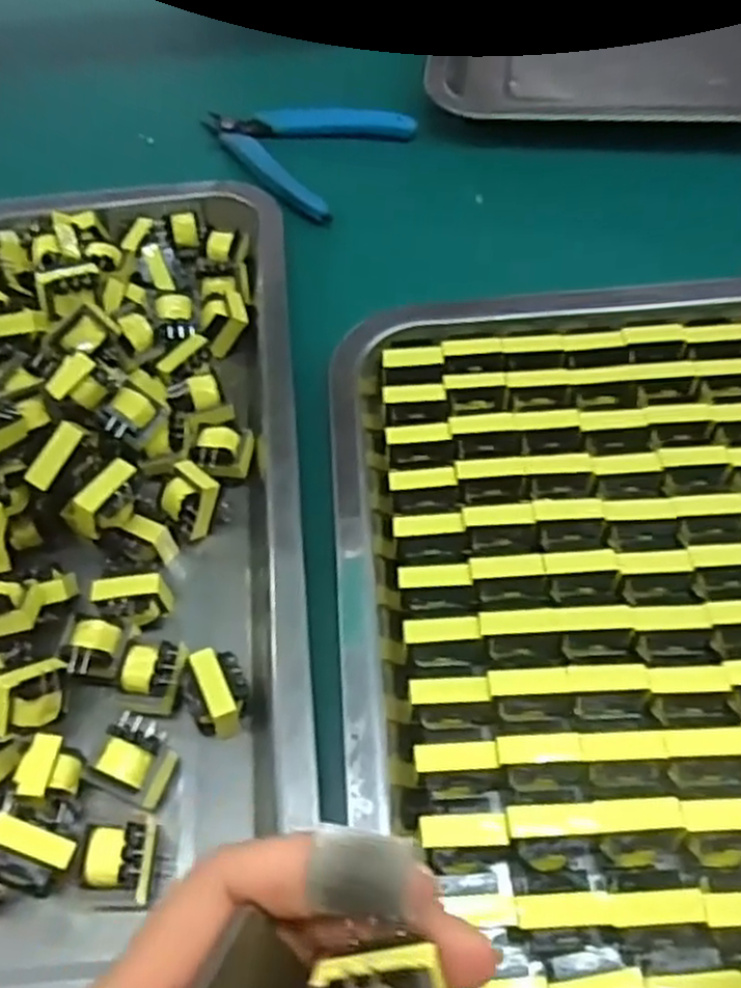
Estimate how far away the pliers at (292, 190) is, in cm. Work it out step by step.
Edges: (203, 125), (418, 125)
True span across the line of sight: about 11.6 cm
Span in pixels = 418 - 203 = 215 px
Focal length: about 800 px
Distance = focal length * true span / span in pixels = 800 * 11.6 / 215 = 43.2 cm
